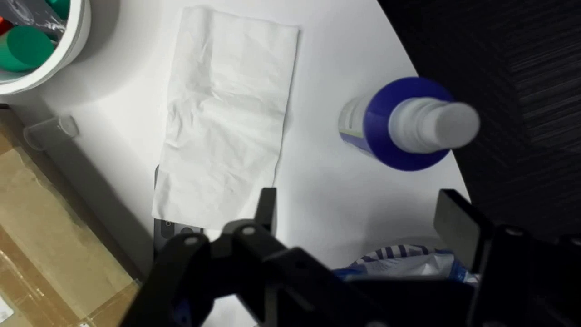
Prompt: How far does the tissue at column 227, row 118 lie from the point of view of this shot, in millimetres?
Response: It's 311 millimetres away.

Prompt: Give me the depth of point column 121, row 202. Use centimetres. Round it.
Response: The camera is 33 centimetres from point column 121, row 202.

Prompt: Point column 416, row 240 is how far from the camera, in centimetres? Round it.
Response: Point column 416, row 240 sits about 33 centimetres away.

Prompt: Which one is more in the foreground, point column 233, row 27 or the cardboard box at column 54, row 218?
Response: the cardboard box at column 54, row 218

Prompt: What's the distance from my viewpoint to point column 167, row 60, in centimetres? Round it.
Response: That's 31 centimetres.

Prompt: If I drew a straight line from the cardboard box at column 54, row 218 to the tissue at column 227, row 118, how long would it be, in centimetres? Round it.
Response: They're about 16 centimetres apart.

